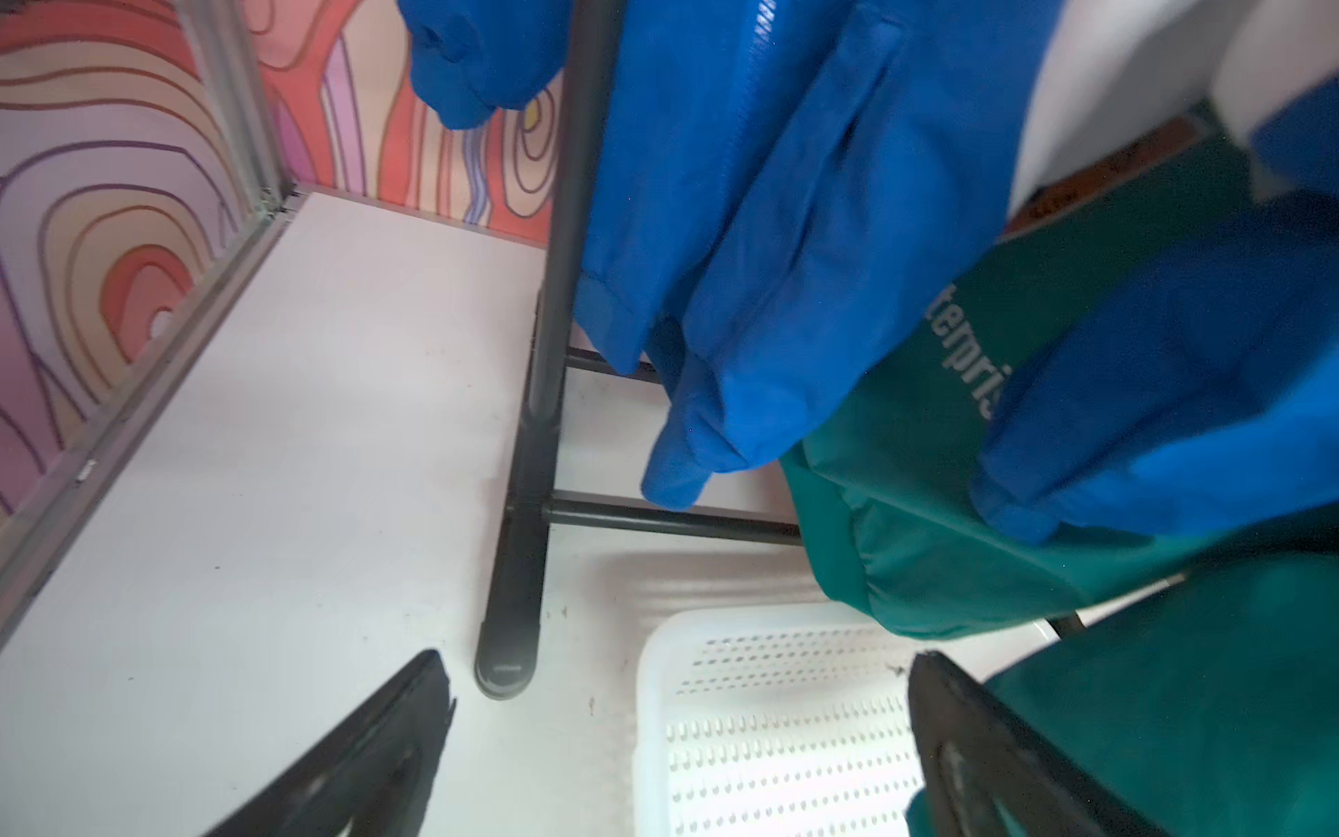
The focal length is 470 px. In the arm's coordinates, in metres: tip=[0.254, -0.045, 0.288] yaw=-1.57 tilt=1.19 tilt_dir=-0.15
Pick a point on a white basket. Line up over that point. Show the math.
White basket: pixel (774, 725)
Spot straight below the gripper: (518, 779)
Gap right in the image ≈ 0.183 m
Gap up in the image ≈ 0.034 m
Image right, in the arm's axes = (cos(yaw), sin(yaw)) = (cos(-1.57), sin(-1.57)) = (0.001, -1.000)
Image up, in the arm's axes = (-sin(yaw), cos(yaw)) = (1.000, 0.001)
Move = gap right × image right + gap up × image up = 0.183 × (0.001, -1.000) + 0.034 × (1.000, 0.001) = (0.034, -0.183) m
New position = tip + move = (0.254, -0.045) + (0.034, -0.183) = (0.288, -0.228) m
Distance to move = √(0.034² + (-0.183)²) = 0.186 m
Already lined up (within 0.02 m)? 0.186 ≥ 0.02, so no
